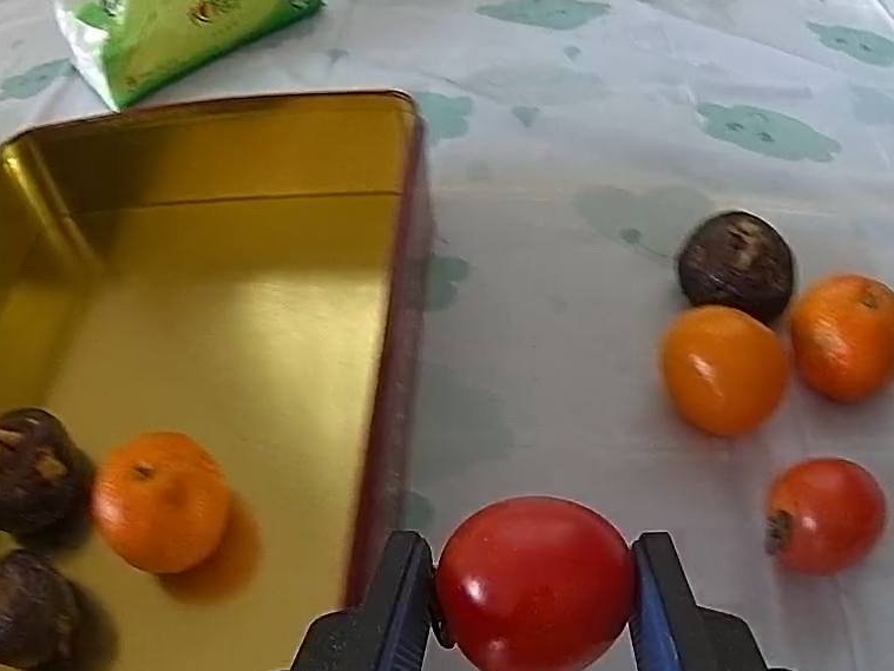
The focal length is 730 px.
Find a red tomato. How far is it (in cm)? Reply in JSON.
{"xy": [532, 574], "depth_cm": 10.4}
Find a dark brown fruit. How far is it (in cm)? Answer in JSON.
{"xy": [735, 261], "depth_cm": 22.5}
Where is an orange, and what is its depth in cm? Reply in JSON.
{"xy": [722, 361], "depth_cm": 19.5}
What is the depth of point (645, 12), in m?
0.370
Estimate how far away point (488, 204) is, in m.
0.271
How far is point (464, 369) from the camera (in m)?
0.226
